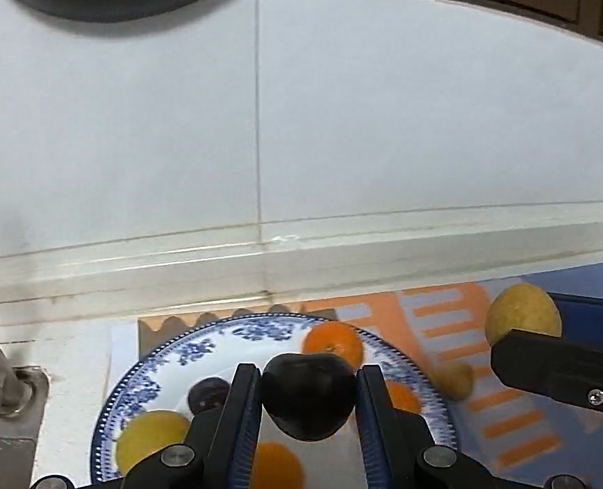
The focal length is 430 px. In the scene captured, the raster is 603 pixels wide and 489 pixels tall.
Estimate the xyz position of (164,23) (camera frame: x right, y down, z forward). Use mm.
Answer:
(-91, -149, 248)

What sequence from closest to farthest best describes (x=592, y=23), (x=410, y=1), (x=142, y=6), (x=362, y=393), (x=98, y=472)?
(x=362, y=393), (x=98, y=472), (x=142, y=6), (x=410, y=1), (x=592, y=23)

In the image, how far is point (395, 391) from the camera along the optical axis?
0.775 ft

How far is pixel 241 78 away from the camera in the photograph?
282 mm

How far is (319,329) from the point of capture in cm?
27.8

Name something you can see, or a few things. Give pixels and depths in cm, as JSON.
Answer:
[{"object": "blue-patterned plate", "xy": [146, 395], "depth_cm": 25.5}, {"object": "dark plum", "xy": [310, 398], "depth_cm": 11.2}]

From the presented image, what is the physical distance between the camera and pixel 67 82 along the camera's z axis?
0.820 ft

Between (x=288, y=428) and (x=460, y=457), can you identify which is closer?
(x=460, y=457)

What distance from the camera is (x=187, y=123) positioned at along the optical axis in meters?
0.290

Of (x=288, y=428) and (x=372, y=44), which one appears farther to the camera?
(x=372, y=44)

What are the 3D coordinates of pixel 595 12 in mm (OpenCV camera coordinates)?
(349, -285, 365)

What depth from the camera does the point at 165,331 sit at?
311mm

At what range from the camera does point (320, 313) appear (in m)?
0.337

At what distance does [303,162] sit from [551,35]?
0.259 m

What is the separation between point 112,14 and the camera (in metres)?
0.227

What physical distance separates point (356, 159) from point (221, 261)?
135mm

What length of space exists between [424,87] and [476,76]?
5.2cm

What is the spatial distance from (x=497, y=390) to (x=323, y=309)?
0.151 m
